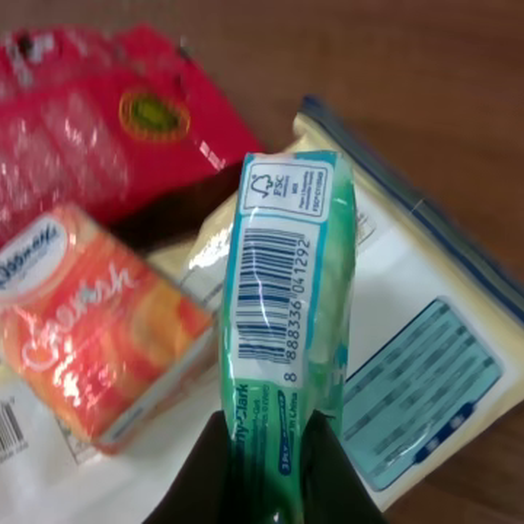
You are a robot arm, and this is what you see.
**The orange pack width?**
Approx. 49 mm.

